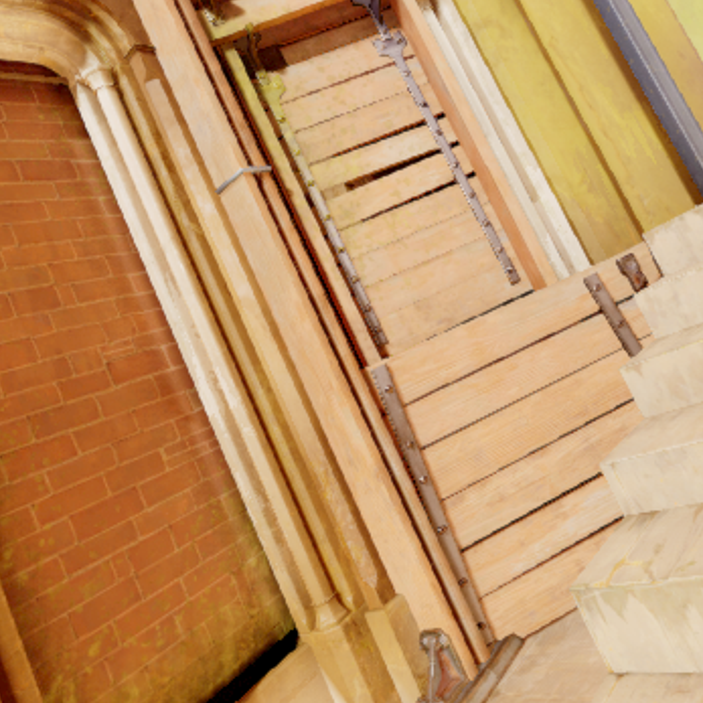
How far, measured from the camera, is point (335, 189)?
389 centimetres

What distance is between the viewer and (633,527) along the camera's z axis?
218 cm

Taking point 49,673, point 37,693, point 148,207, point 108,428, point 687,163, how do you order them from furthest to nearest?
point 687,163 > point 148,207 > point 108,428 > point 49,673 > point 37,693

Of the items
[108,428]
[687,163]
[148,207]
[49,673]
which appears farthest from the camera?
[687,163]

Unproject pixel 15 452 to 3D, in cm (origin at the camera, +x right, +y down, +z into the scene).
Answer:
(-142, 41, 280)

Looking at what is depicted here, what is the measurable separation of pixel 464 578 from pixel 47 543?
2.00 meters

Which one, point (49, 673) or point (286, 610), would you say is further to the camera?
point (286, 610)

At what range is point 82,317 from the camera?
3204mm

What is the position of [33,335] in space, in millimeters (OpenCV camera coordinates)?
(-1470, -90, 3010)

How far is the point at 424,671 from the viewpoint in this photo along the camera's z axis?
3.30 m

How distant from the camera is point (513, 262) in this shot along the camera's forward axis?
13.0 ft

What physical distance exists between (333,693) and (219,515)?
3.28 feet

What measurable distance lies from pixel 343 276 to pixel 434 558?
162 cm

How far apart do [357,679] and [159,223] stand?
2.44 metres

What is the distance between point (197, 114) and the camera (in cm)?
345

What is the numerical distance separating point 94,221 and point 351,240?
1446 mm

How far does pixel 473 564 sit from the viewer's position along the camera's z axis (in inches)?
138

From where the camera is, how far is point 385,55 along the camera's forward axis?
4013 millimetres

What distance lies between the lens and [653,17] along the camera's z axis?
3.98 meters

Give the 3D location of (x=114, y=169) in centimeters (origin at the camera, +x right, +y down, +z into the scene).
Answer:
(-129, -100, 344)

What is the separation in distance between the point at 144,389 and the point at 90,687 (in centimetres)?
128

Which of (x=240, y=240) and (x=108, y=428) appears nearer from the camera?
(x=108, y=428)

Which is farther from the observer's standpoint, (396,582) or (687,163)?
(687,163)
